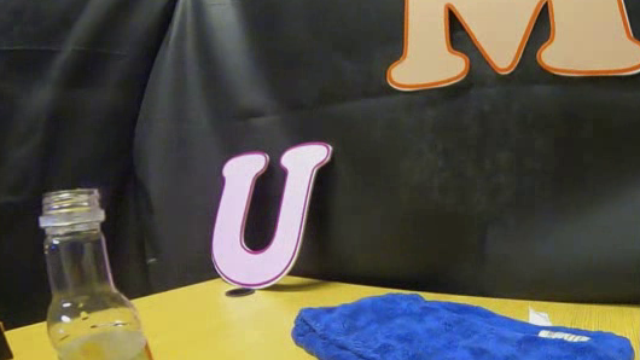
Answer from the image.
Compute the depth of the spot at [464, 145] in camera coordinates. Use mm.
Approx. 537 mm
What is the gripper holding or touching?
No gripper can be clearly seen, and nothing in view is plainly being held.
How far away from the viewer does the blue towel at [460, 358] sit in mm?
Approx. 277 mm
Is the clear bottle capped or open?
Open, with no cap
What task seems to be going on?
No clear task is under way, though the camera is looking over a tabletop with a few items on it.
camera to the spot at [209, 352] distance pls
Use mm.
Approx. 430 mm
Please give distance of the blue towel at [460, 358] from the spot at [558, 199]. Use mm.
Approx. 314 mm
